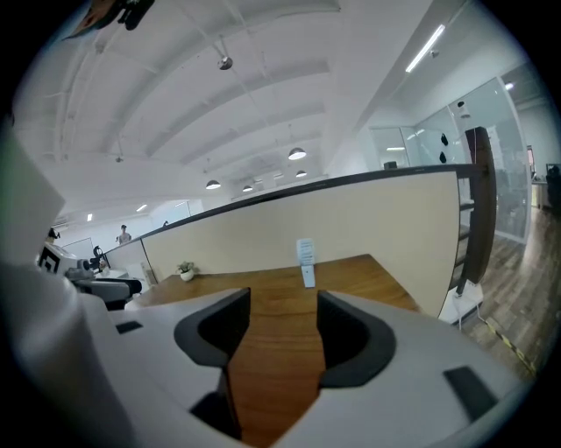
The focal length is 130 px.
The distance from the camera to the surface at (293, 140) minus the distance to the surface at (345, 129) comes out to 1.78 m.
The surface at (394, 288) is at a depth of 0.23 m.
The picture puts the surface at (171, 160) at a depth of 3.54 m.
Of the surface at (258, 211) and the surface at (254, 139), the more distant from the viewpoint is the surface at (254, 139).
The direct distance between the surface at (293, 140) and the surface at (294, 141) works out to 0.10 m.
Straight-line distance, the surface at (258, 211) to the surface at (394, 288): 0.46 m.
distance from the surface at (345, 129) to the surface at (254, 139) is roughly 2.85 m
